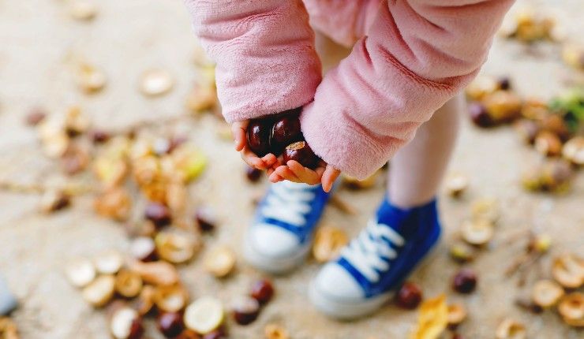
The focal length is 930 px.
| camera range to the chestnut seen at (259, 136) | 87.8cm |
| the cracked chestnut husk seen at (204, 315) depth (from camera) | 110.4cm |
| depth of point (198, 232) | 118.9cm |
| the white rubber toe cap seen at (274, 241) distance from viewpoint | 112.4cm |
